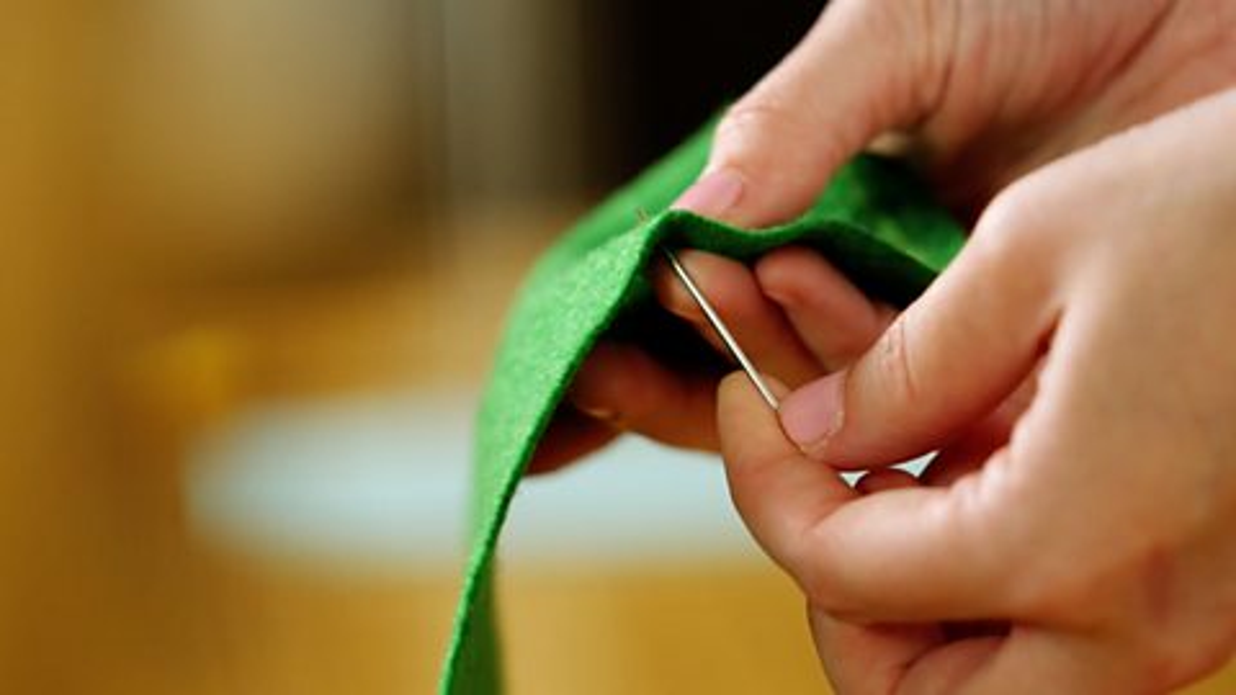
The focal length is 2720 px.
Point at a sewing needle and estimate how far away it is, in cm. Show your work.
Location: (722, 328)
Endpoints: (663, 248), (776, 407)
Apparent size = sqrt((776 - 663)^2 + (407 - 248)^2) = 195 px
Actual size: about 2.7 cm
Distance from the camera = focal length * actual size / apparent size = 2720 * 2.7 / 195 = 37.7 cm
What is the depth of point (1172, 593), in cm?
34.7
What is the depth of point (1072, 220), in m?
0.340
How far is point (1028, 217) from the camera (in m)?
0.343
